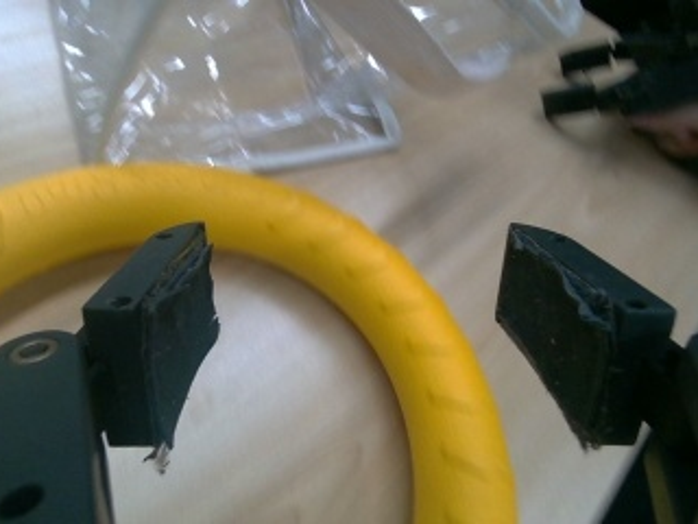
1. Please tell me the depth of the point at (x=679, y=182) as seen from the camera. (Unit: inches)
16.3 in.
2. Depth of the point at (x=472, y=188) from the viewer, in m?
0.338 m.
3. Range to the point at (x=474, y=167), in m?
0.351 m.
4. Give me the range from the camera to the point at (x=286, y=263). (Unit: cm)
24.2 cm.
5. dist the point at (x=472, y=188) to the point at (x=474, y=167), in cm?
2.3 cm.
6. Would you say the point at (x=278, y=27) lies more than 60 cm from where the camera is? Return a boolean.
False
